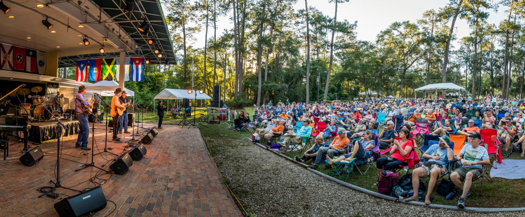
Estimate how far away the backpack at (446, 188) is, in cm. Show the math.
Endpoints: (436, 187), (454, 187)
Real size ≈ 29.7 cm
Apparent size = 454 − 436 = 18 px
Focal length ≈ 250 px
Distance from the camera = focal length × real size ÷ apparent size = 250 × 29.7 ÷ 18 = 412.5 cm
